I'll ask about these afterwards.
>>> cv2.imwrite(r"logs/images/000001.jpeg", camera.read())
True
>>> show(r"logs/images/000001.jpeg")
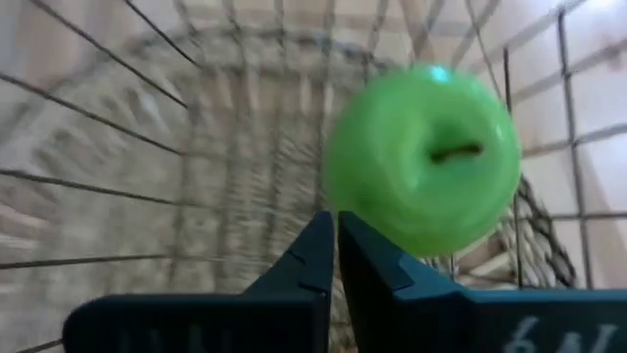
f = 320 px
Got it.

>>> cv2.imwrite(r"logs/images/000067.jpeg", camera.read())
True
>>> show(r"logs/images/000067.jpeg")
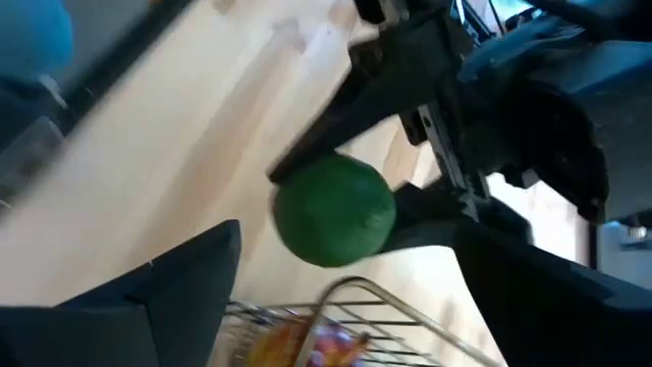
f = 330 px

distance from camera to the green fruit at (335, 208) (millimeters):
128
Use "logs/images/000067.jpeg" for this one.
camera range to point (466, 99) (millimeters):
139
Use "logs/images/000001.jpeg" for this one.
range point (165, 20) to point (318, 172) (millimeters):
142
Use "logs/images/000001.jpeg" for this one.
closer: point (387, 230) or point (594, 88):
point (387, 230)
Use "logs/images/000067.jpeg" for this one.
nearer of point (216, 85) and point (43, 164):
point (43, 164)
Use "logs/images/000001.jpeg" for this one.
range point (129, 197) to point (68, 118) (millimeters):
64
